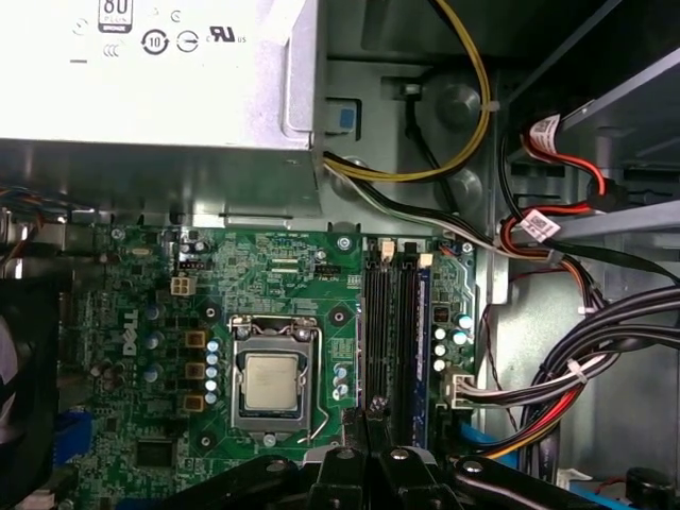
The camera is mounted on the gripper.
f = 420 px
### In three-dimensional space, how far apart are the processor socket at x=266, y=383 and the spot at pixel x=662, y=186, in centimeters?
About 27.0 centimeters

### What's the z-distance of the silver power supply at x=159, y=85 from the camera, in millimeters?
About 106 millimeters

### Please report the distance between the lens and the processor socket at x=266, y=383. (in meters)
About 0.239 meters

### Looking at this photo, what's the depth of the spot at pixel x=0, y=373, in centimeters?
About 17.6 centimeters

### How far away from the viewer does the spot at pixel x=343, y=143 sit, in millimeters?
About 260 millimeters

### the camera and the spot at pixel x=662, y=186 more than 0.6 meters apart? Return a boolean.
False

